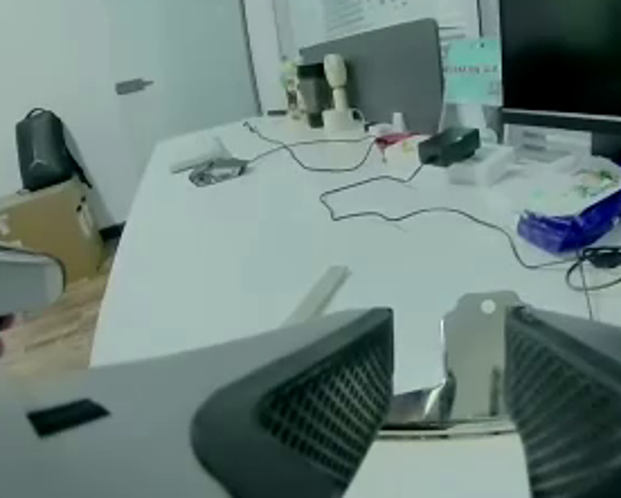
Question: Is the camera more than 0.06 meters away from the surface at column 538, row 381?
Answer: yep

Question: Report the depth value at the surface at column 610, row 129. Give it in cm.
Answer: 20.0

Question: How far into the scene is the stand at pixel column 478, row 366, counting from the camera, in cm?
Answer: 16.7

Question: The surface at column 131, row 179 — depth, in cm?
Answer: 238.7

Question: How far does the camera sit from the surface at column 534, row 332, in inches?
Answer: 3.5

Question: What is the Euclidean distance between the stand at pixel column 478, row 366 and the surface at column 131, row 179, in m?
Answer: 2.628

